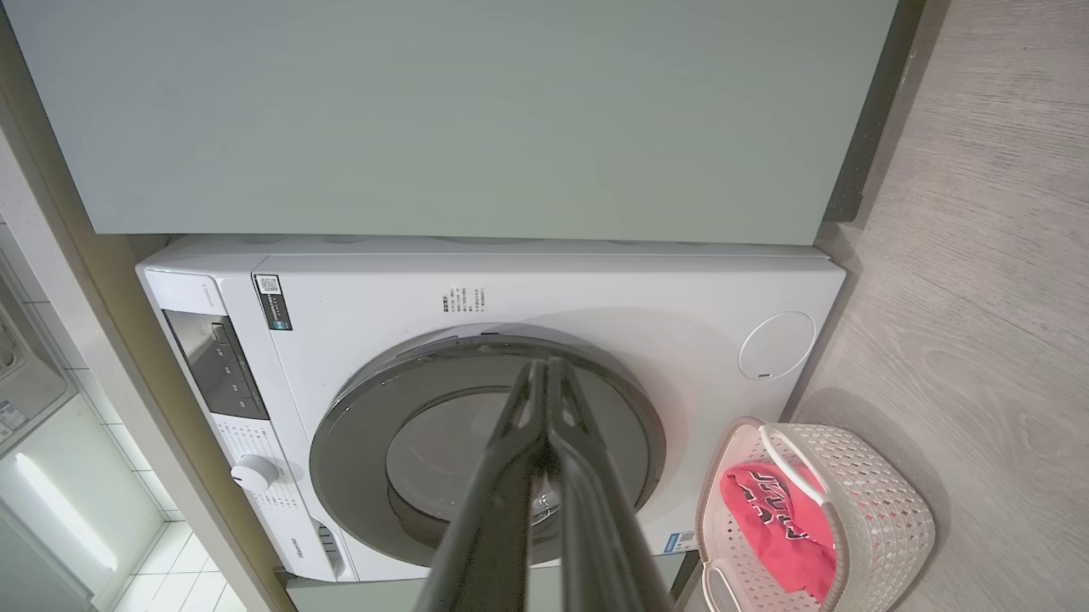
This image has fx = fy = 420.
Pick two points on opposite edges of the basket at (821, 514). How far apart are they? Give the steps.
Physical size ≈ 31.0 cm
Opposite edges: (698, 514), (932, 514)
Apparent size = 932 − 698 = 234 px
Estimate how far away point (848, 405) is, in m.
0.57
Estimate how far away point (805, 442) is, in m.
0.49
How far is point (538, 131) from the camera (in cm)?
41.2
